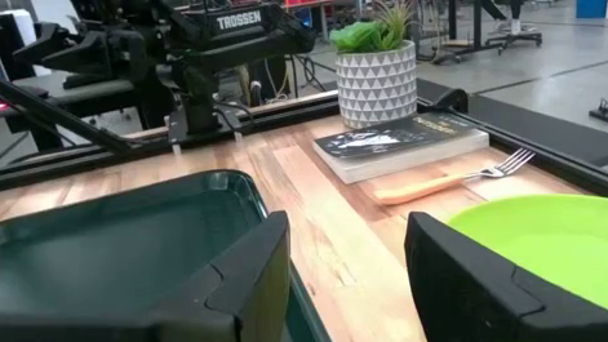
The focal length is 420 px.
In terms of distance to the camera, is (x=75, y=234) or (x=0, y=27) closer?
(x=75, y=234)

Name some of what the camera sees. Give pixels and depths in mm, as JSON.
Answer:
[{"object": "plate", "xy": [589, 248], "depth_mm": 356}]

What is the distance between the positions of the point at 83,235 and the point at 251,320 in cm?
51.4

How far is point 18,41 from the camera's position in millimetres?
1587

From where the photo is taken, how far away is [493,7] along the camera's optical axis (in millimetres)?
4384

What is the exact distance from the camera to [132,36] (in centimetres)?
52.6

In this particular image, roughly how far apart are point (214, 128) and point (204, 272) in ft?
2.267

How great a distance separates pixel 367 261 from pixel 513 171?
23.8 cm

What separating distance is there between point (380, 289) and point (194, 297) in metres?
0.312

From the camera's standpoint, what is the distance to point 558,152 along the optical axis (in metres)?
0.497

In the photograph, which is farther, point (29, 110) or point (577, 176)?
point (29, 110)

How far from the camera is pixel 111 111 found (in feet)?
3.415

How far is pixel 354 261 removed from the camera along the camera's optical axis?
1.290 feet

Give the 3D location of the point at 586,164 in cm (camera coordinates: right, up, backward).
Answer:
(31.8, 0.7, -46.1)

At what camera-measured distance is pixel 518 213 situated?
1.321 feet

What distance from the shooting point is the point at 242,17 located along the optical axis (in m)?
0.715

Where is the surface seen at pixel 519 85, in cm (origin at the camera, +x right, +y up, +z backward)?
(177.0, 70.1, -336.0)

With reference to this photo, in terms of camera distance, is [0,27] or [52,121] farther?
[0,27]
